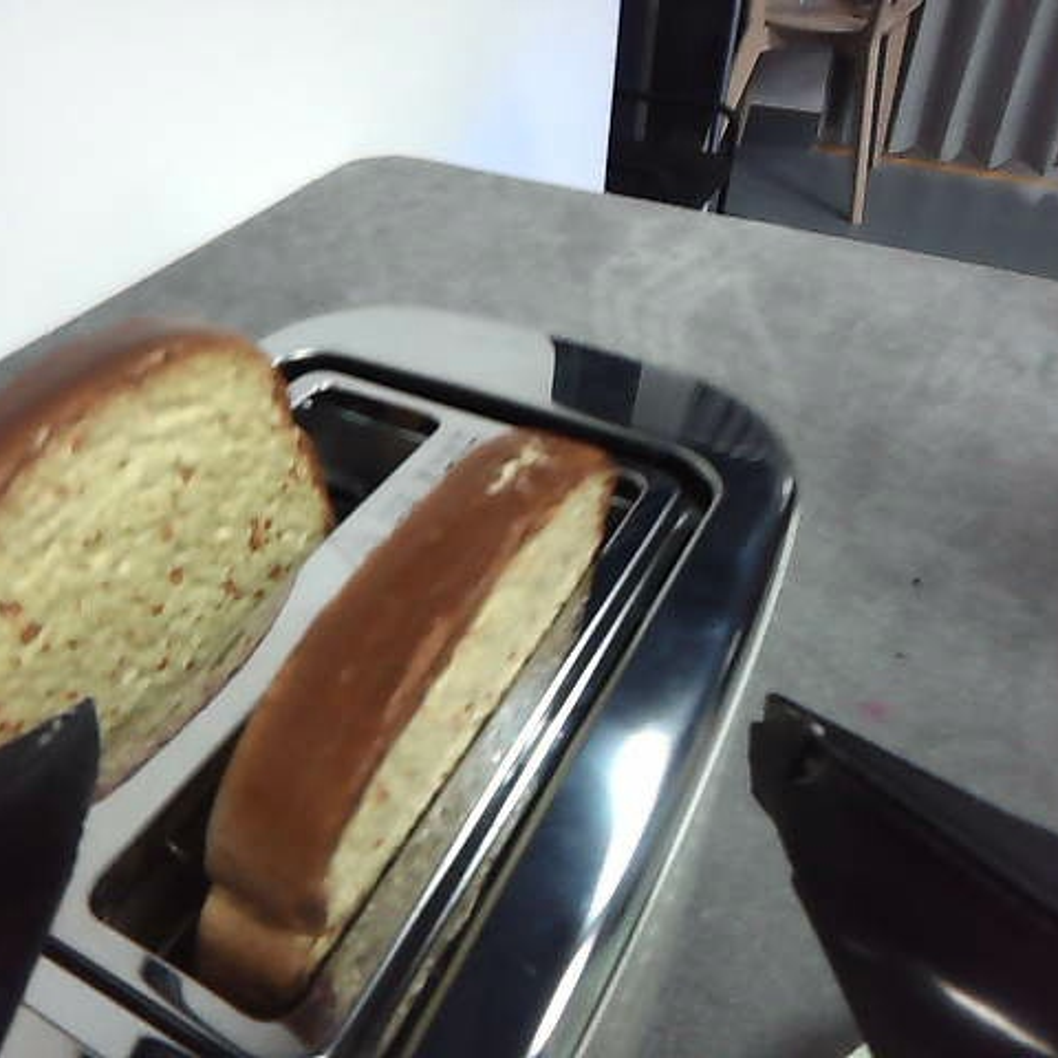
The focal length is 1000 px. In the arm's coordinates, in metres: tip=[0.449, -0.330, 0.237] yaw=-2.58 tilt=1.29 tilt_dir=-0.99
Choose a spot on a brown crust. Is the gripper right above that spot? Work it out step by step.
Brown crust: at (307, 754)
Going straight down, the gripper lands at: (427, 732)
Gap right in the image ≈ -0.015 m
Gap up in the image ≈ -0.006 m
Image right, in the arm's axes = (cos(yaw), sin(yaw)) = (cos(-2.58), sin(-2.58)) = (-0.846, -0.533)
Image up, in the arm's axes = (-sin(yaw), cos(yaw)) = (0.533, -0.846)
Move = gap right × image right + gap up × image up = -0.015 × (-0.846, -0.533) + (-0.006) × (0.533, -0.846) = (0.009, 0.013) m
Goal = tip + move = (0.449, -0.330) + (0.009, 0.013) = (0.458, -0.317) m
Distance to move = √(0.009² + 0.013²) = 0.016 m
Lined up (within 0.02 m)? 0.016 < 0.02, so yes
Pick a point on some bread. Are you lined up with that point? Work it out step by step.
Bread: at (100, 541)
Going straight down, the gripper lands at: (427, 732)
Gap right in the image ≈ -0.061 m
Gap up in the image ≈ 0.057 m
Image right, in the arm's axes = (cos(yaw), sin(yaw)) = (cos(-2.58), sin(-2.58)) = (-0.846, -0.533)
Image up, in the arm's axes = (-sin(yaw), cos(yaw)) = (0.533, -0.846)
Move = gap right × image right + gap up × image up = -0.061 × (-0.846, -0.533) + 0.057 × (0.533, -0.846) = (0.082, -0.016) m
Goal = tip + move = (0.449, -0.330) + (0.082, -0.016) = (0.531, -0.346) m
Distance to move = √(0.082² + (-0.016)²) = 0.084 m
Lined up (within 0.02 m)? 0.084 ≥ 0.02, so no
